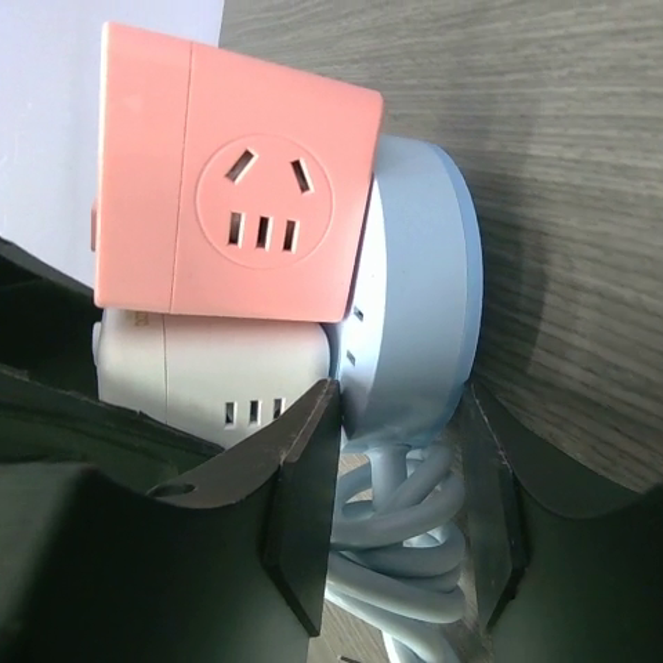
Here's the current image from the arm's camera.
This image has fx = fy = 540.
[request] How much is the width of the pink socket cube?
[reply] I'd estimate 0.057 m.
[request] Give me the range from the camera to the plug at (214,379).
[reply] About 0.139 m.
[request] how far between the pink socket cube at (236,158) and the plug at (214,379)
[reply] They're about 0.056 m apart.
